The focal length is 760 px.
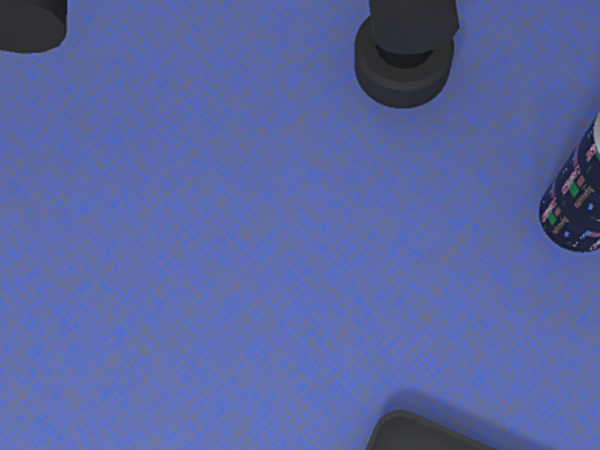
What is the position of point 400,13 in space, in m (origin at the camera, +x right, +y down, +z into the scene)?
(0.059, -0.123, 0.441)

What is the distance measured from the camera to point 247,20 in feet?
1.90

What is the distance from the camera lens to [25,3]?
1.330 feet

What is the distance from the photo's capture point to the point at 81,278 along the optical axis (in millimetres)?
522

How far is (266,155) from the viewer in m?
0.54

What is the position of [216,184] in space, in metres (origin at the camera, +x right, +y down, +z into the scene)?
(-0.059, -0.028, 0.538)

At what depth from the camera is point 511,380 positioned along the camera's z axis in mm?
481

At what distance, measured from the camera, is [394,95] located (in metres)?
0.53

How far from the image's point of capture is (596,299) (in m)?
0.49

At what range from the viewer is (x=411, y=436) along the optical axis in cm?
47.1

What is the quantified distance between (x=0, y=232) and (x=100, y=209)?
0.07 m

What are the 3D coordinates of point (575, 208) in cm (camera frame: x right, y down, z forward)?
(16.4, -1.0, 44.5)

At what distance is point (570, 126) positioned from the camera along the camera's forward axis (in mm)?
534
